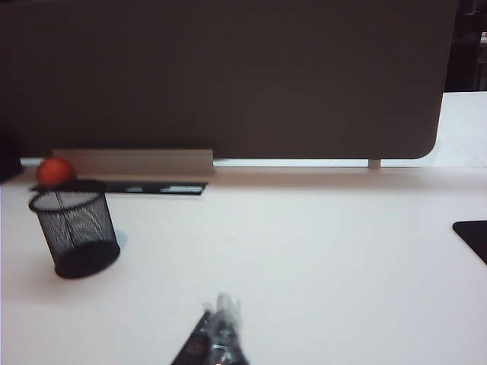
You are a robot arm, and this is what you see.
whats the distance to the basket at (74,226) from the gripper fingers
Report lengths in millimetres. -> 387
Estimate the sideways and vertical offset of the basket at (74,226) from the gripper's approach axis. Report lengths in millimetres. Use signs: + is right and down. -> -208, 188
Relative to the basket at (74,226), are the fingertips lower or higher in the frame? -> lower
